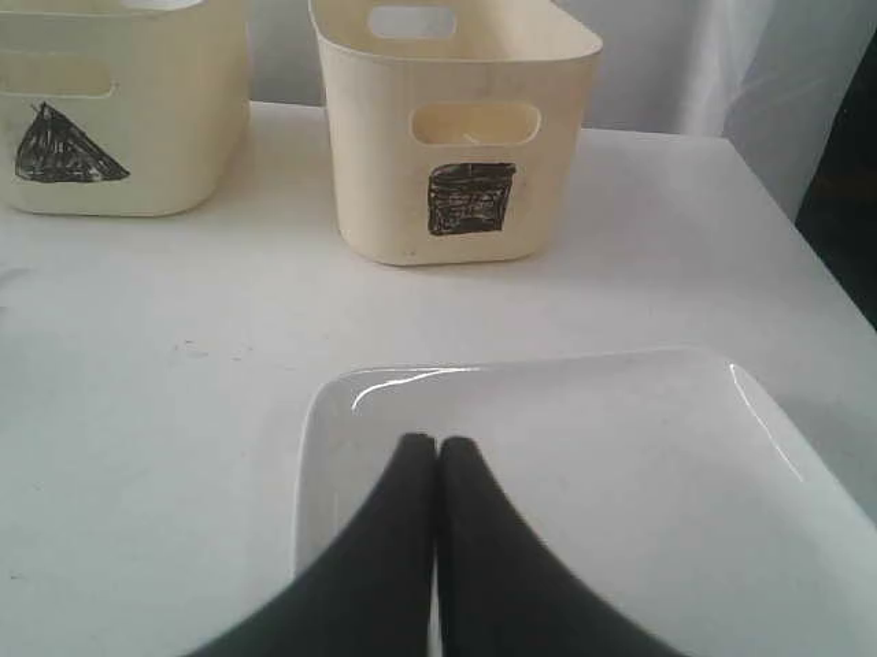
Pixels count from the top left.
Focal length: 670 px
The lateral offset of the square plate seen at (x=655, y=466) from the gripper fingertips is 4.4in to the right.
The range from the camera to the square plate is 13.4in.
